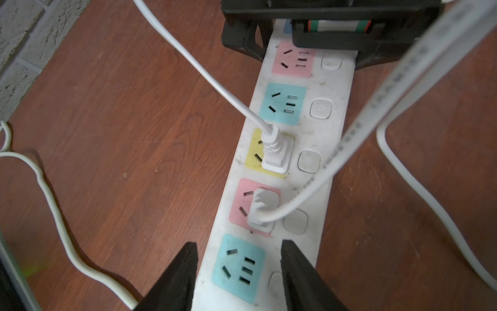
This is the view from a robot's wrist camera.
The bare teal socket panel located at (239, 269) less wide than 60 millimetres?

Yes.

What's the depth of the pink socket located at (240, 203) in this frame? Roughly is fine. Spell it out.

One hundred thirty-two millimetres.

